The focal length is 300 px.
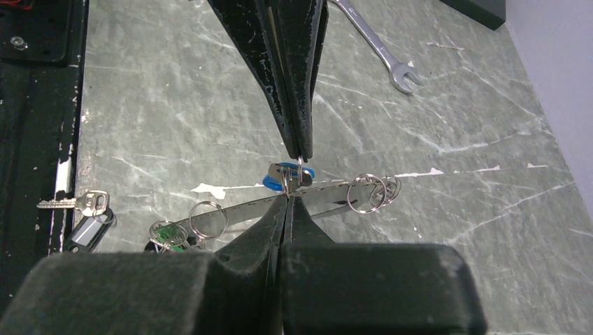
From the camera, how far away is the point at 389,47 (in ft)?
1.549

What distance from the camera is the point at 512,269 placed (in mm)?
403

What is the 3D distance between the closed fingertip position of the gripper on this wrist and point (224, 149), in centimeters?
20.5

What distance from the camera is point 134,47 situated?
342 mm

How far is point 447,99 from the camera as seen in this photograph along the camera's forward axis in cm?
47.4

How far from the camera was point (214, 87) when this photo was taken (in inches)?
14.03

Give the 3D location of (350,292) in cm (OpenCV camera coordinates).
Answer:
(0.5, 1.3, 3.2)

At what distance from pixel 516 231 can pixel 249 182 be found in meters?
0.383

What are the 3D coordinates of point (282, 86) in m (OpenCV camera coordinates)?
(-0.008, -0.031, 0.119)

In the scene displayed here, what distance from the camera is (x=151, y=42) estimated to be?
351 millimetres

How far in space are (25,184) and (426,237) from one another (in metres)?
0.423

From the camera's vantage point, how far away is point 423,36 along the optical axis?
1.665 ft

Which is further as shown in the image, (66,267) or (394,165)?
(394,165)

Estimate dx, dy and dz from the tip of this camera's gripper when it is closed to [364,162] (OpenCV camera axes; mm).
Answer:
(85, -23, 237)

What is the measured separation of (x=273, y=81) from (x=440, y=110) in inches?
16.21

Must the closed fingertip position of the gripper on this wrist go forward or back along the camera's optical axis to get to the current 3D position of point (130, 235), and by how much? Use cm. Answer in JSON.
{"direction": "forward", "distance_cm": 13.0}

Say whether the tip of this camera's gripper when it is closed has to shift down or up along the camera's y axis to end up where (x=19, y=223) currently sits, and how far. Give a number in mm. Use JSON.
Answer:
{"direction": "down", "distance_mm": 30}

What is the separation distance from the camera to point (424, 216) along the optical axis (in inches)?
15.26

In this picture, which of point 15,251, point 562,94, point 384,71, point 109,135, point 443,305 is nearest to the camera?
point 443,305

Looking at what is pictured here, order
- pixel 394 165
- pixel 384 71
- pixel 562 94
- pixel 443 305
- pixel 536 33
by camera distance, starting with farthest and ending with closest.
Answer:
pixel 536 33 → pixel 562 94 → pixel 384 71 → pixel 394 165 → pixel 443 305

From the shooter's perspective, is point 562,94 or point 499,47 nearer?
point 562,94

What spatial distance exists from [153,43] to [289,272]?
15.48 inches

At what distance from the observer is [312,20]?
10.4 centimetres

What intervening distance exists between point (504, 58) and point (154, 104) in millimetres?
603

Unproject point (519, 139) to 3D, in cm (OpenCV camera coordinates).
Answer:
(36.1, -4.5, 49.8)

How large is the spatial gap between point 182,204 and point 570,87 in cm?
63.9
